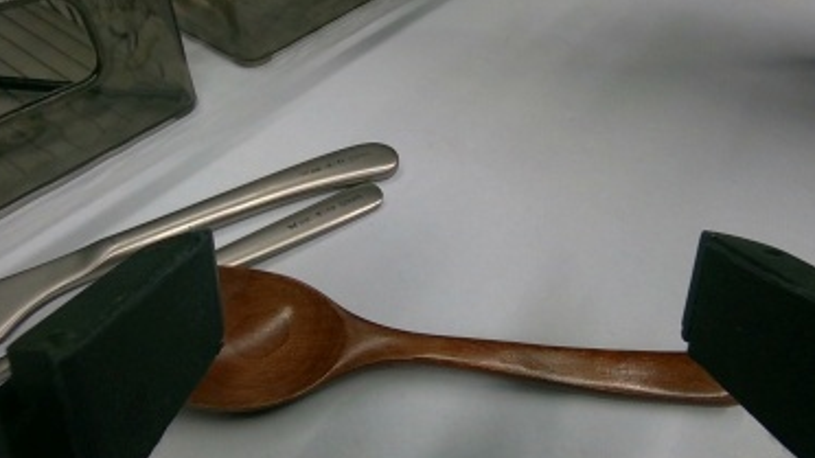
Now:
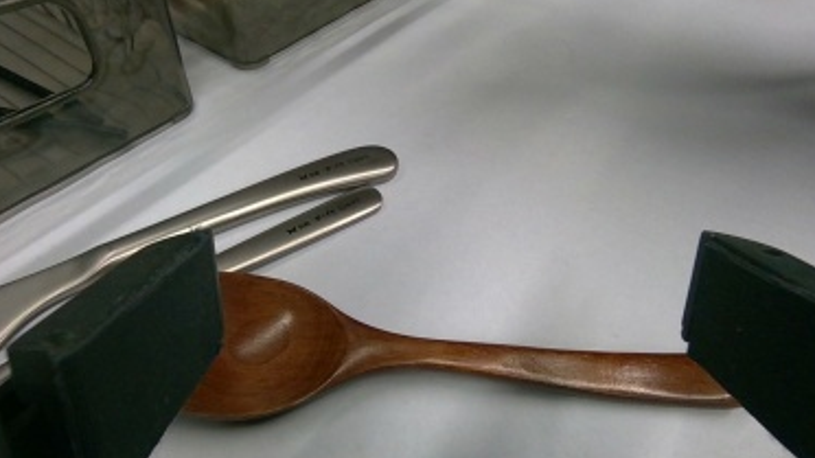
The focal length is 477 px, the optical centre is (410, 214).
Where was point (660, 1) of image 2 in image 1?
[663, 1]
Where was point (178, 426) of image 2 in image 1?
[179, 419]
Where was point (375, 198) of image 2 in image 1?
[376, 194]
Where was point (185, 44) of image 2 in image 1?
[188, 41]
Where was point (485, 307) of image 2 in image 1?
[484, 304]
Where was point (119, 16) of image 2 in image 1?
[123, 12]
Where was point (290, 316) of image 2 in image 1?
[290, 311]
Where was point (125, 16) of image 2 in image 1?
[130, 12]
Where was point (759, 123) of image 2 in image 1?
[760, 124]
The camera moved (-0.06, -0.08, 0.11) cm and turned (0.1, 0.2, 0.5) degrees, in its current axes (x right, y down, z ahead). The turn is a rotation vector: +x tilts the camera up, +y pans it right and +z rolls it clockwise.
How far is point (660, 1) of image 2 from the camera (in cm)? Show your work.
Same point in image 1: (663, 1)
Lens distortion: small
With the camera's turn undone = (663, 1) rotated by (-0.1, -0.2, -0.5) degrees = (659, 0)
Shift in x = 659 - 660 = -1 px, too small to triangulate
Depth ≈ 32.8 cm
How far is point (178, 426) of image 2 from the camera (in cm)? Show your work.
Same point in image 1: (179, 419)
Lens distortion: small
With the camera's turn undone = (179, 419) rotated by (-0.1, -0.2, -0.5) degrees = (179, 422)
Shift in y = 422 - 426 = -4 px, too small to triangulate
Depth ≈ 12.5 cm
